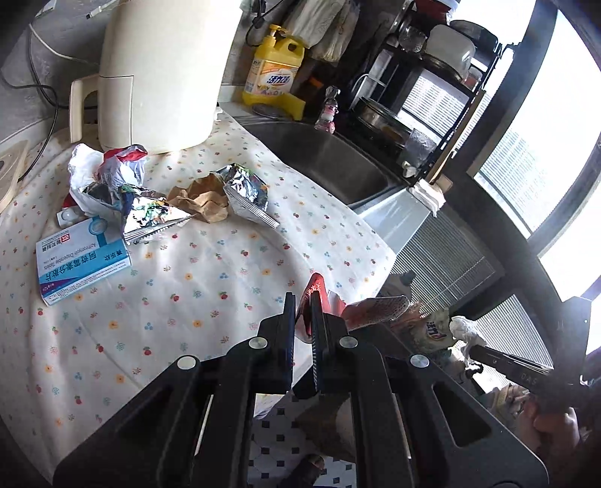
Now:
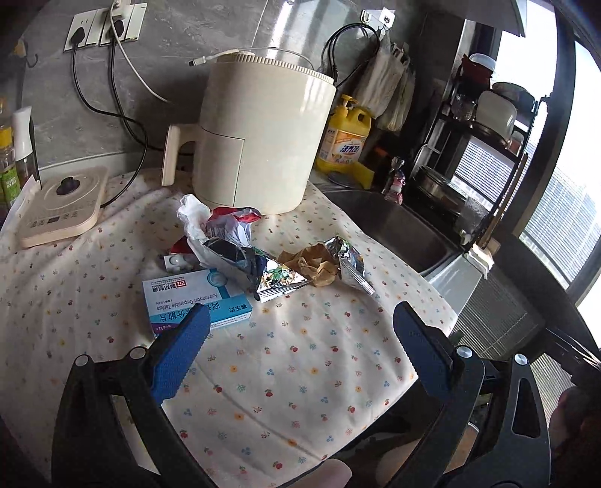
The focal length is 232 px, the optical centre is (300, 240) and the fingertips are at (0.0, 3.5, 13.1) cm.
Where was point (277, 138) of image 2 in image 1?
[168, 68]
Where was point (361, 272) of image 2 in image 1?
[263, 202]
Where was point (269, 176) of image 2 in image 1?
[166, 111]
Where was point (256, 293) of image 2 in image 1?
[123, 235]
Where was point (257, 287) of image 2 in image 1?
[124, 228]
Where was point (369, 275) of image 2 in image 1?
[276, 206]
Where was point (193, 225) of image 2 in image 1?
[82, 175]
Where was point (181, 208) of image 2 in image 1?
[72, 160]
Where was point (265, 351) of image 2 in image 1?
[143, 302]
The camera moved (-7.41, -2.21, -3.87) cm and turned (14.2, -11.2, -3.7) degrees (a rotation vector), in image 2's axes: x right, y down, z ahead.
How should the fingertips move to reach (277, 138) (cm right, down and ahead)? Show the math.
Same point in image 1: (168, 68)
Lens distortion: too large to triangulate
Depth ≈ 30.7 cm
Right of the camera ≈ -3.3 cm
Down from the camera ≈ -14.6 cm
Offset = (right, down, depth) - fingertips = (-3.3, -14.6, 30.7) - (0.0, 3.5, 13.1) = (-3.3, -18.1, 17.6) cm
If I closed now, would that point be between the fingertips? no
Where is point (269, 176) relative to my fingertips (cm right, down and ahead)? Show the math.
Same point in image 1: (166, 111)
Lens distortion: too large to triangulate
Depth ≈ 34.4 cm
Right of the camera ≈ -4.7 cm
Down from the camera ≈ -9.8 cm
Offset = (right, down, depth) - fingertips = (-4.7, -9.8, 34.4) - (0.0, 3.5, 13.1) = (-4.7, -13.3, 21.3) cm
If I closed now, would that point be between the fingertips? no
